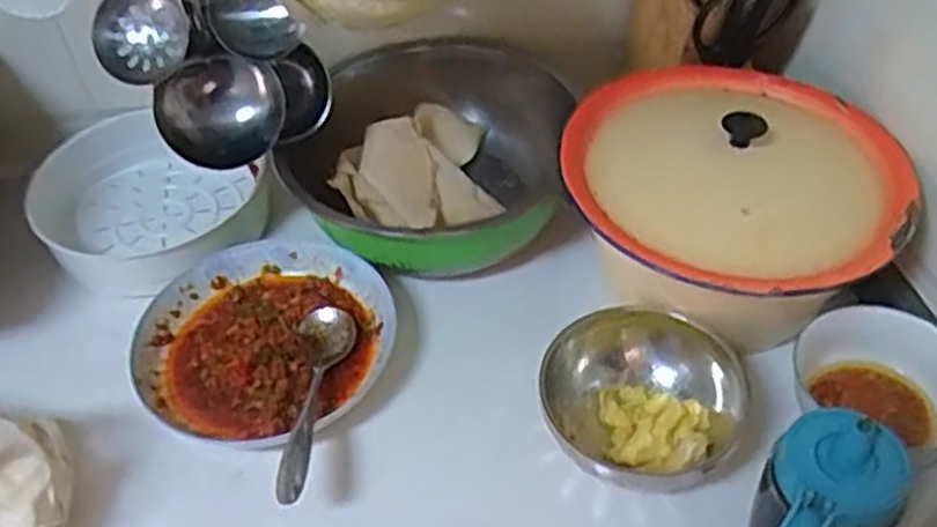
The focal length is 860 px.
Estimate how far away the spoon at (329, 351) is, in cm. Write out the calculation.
Opposite edges: (345, 311), (277, 501)
Real size parallel to the image plane ≈ 14.3 cm
Apparent size = √((345 − 277)² + (501 − 311)²) = 202 px
Distance = focal length × real size / apparent size = 860 × 14.3 / 202 = 60.9 cm
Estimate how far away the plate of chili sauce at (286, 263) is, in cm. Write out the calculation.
Opposite edges: (131, 342), (395, 342)
Real size parallel to the image plane ≈ 20.6 cm
Apparent size = 395 − 131 = 264 px
Distance = focal length × real size / apparent size = 860 × 20.6 / 264 = 67.1 cm
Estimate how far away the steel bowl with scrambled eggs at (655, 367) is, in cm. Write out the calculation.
Opposite edges: (538, 396), (749, 396)
Real size parallel to the image plane ≈ 14.5 cm
Apparent size = 749 − 538 = 211 px
Distance = focal length × real size / apparent size = 860 × 14.5 / 211 = 59.1 cm
